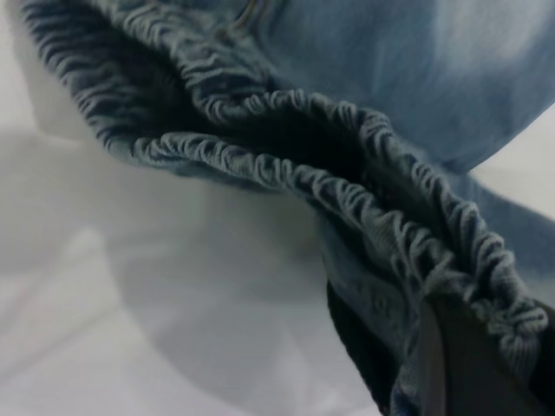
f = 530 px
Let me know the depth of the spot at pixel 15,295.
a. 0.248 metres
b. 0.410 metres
a
